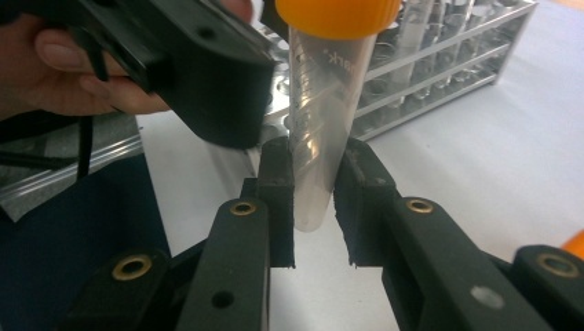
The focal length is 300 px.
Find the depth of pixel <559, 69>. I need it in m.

0.283

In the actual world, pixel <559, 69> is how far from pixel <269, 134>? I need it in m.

0.290

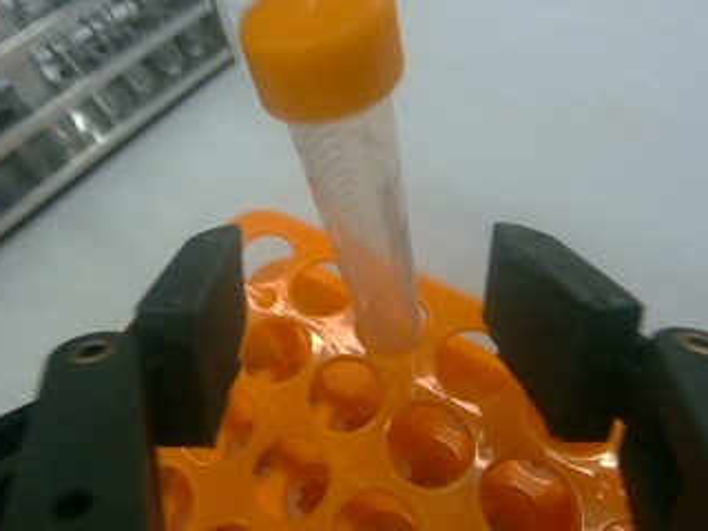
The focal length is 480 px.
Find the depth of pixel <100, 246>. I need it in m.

0.219

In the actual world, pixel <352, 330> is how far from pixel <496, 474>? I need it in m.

0.047

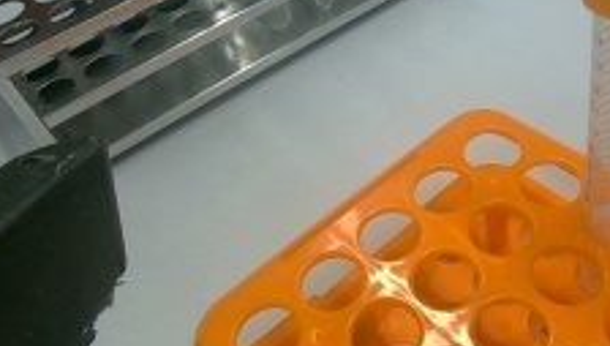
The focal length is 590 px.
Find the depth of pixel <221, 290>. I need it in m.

0.233

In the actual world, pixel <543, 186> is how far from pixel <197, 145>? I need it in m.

0.175

